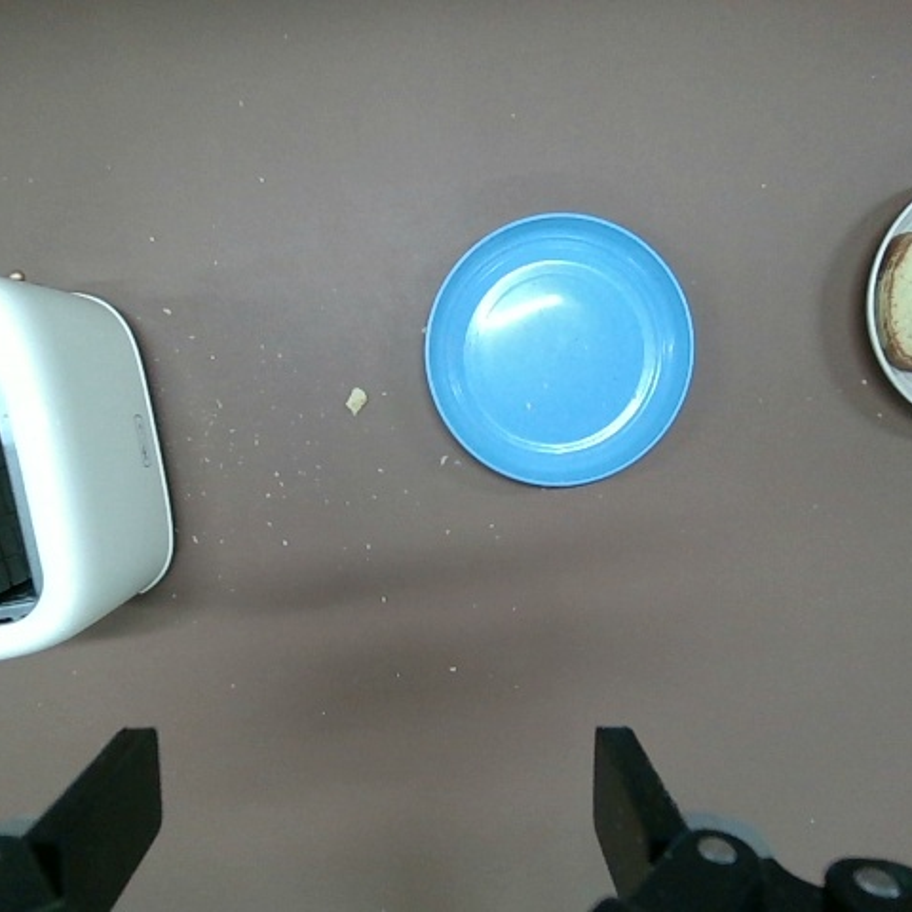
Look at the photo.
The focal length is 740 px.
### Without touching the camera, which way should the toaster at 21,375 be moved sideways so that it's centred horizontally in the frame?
Right.

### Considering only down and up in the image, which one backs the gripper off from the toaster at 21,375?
Down.

